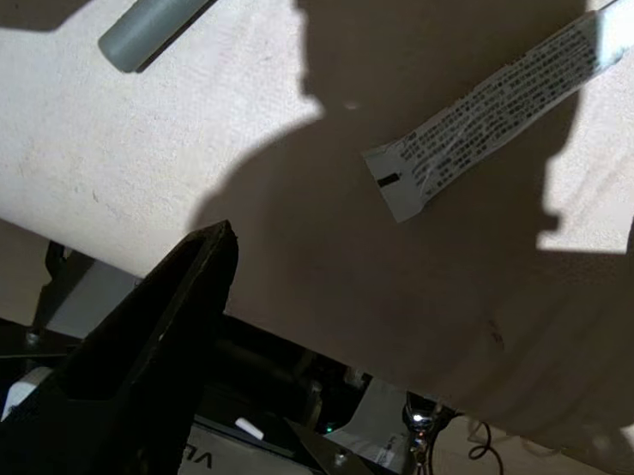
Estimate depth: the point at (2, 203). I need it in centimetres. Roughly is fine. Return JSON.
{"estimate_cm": 16}

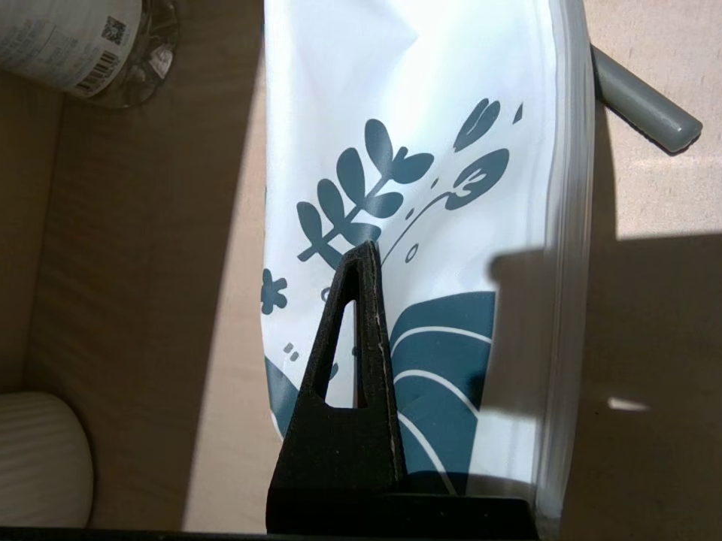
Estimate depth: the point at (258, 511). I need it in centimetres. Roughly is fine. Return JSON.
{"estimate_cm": 19}

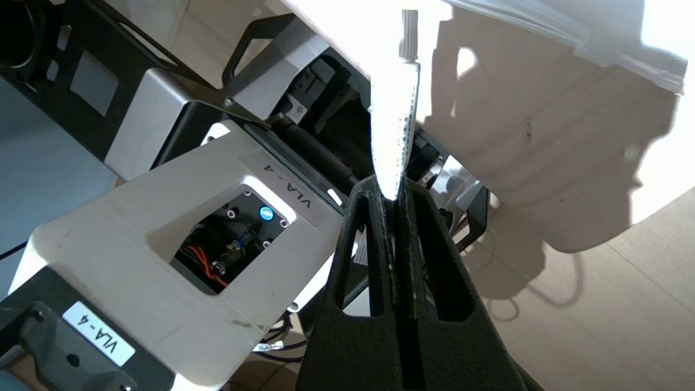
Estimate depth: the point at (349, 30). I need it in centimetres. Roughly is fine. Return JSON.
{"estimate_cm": 21}

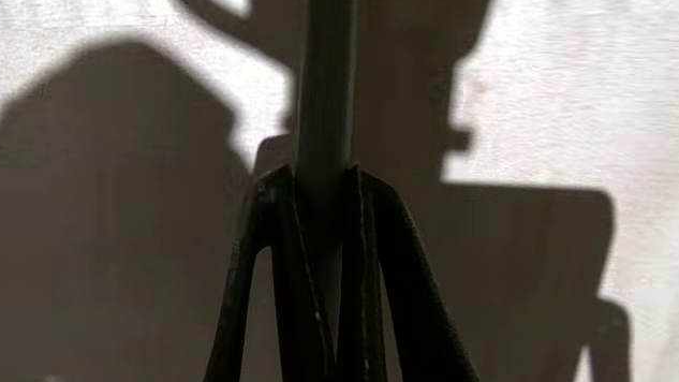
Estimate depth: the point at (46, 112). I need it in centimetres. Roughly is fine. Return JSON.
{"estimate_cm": 13}

